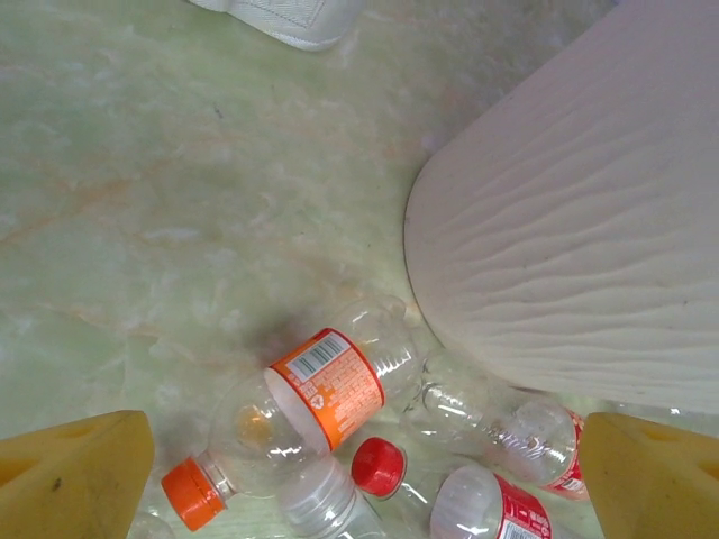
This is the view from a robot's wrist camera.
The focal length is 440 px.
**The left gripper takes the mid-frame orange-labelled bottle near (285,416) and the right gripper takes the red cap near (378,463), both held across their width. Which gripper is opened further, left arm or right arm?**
left arm

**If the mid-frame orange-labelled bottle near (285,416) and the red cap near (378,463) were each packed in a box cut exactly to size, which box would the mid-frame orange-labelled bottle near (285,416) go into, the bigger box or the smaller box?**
the bigger box

